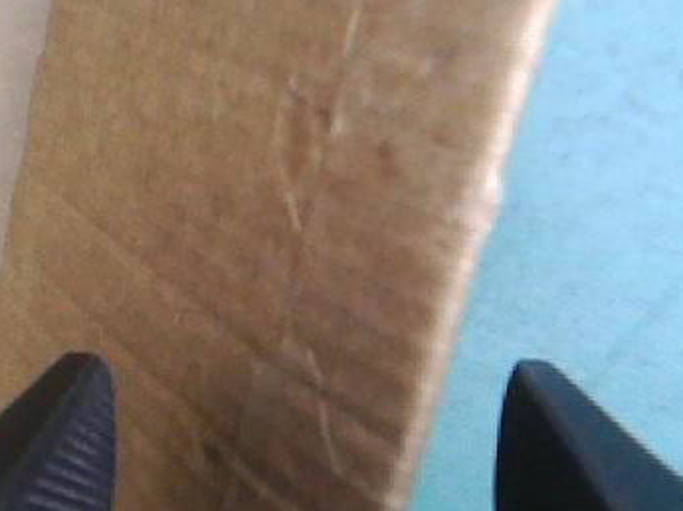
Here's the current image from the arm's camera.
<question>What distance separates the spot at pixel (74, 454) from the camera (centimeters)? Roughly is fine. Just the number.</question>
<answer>10</answer>
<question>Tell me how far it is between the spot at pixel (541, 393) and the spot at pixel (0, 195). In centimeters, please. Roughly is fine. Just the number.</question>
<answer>13</answer>
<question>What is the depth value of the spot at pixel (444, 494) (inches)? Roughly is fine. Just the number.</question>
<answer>9</answer>
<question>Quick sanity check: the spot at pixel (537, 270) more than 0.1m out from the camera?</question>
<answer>yes</answer>
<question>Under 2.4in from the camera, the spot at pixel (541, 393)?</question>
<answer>no</answer>
